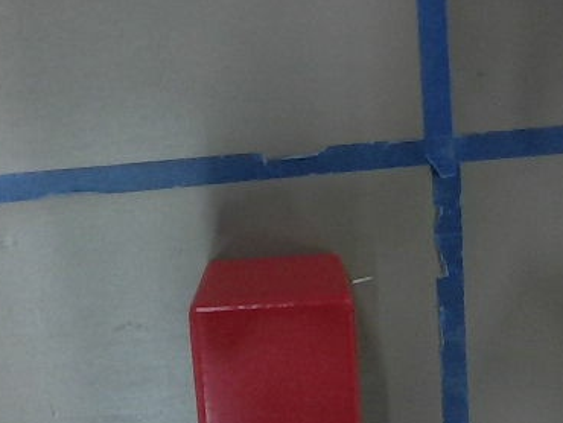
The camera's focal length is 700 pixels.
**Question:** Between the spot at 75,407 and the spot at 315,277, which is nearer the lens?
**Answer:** the spot at 315,277

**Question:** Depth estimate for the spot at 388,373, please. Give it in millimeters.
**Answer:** 262mm

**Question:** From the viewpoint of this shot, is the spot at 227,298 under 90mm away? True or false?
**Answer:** false

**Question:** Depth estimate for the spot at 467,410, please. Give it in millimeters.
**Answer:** 264mm

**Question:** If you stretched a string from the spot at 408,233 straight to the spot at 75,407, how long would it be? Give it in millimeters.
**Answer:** 140mm

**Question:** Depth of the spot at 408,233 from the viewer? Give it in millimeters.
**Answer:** 251mm

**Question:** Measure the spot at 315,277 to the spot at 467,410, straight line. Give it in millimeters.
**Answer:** 89mm

